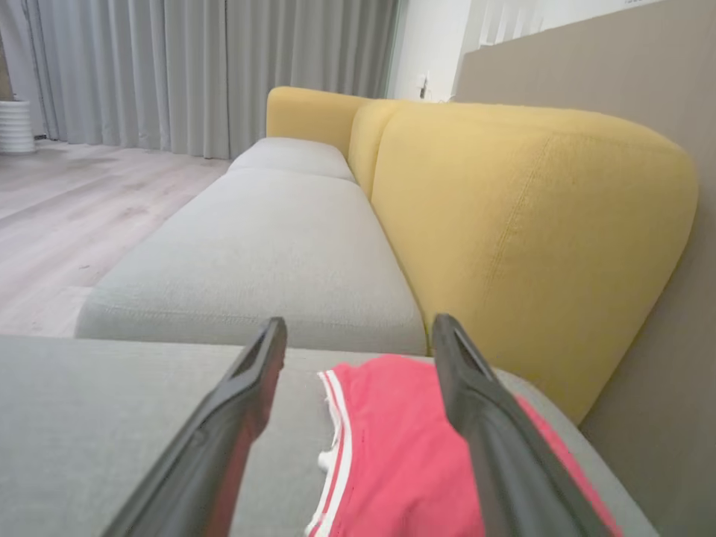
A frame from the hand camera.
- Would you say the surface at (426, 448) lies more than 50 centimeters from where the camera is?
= No
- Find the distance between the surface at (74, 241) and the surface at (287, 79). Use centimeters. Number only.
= 241.8
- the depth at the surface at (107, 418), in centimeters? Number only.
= 28.9
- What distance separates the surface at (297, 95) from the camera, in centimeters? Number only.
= 255.0
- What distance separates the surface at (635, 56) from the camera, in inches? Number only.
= 26.6
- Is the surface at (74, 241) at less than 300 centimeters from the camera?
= Yes
